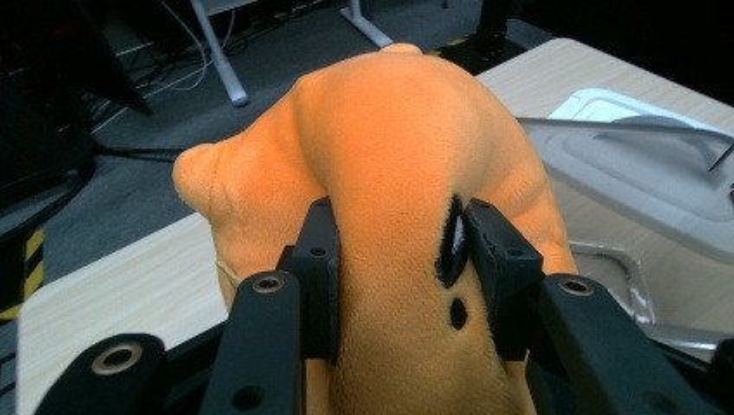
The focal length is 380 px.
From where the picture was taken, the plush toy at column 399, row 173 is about 0.088 metres away.
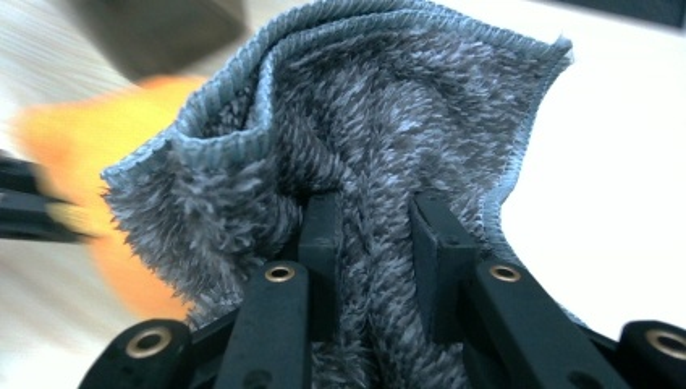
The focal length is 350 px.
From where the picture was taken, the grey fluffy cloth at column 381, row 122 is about 0.114 metres away.
